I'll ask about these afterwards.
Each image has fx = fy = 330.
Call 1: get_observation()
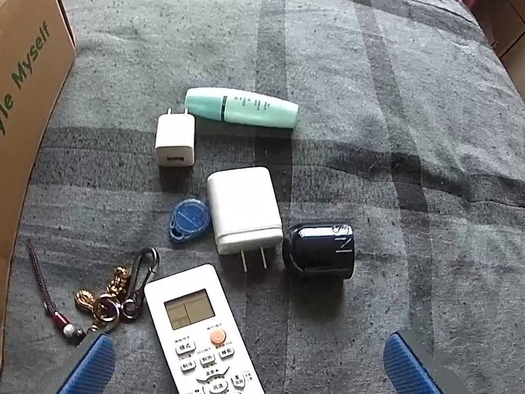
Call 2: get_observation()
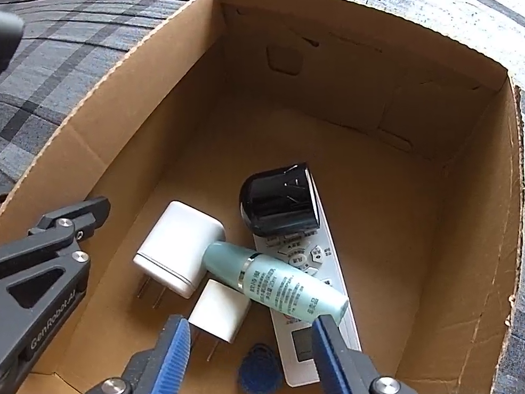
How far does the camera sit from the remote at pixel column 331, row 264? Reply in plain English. Its depth is about 0.194 metres.
